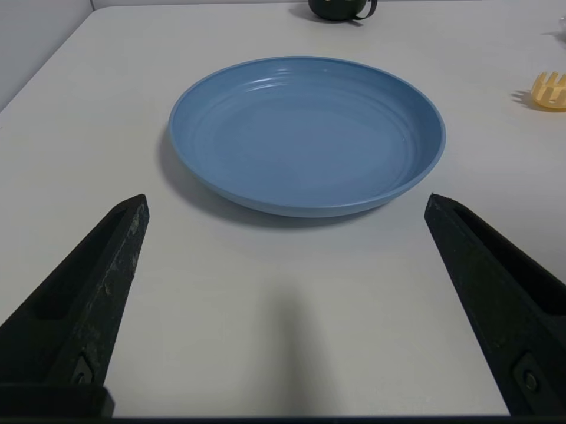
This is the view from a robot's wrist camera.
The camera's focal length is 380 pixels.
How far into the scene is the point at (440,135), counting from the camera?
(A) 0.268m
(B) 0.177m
(A) 0.268m
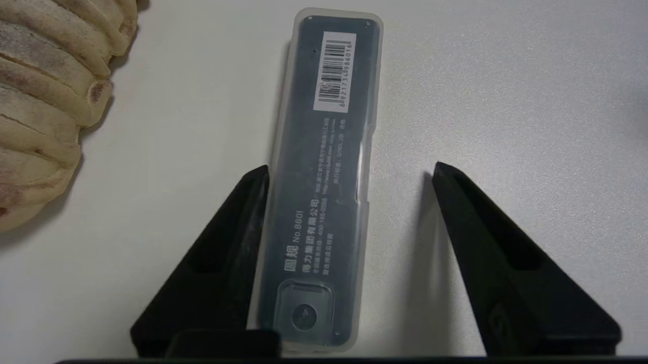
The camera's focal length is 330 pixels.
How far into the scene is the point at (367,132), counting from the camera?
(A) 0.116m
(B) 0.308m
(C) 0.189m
(A) 0.116m
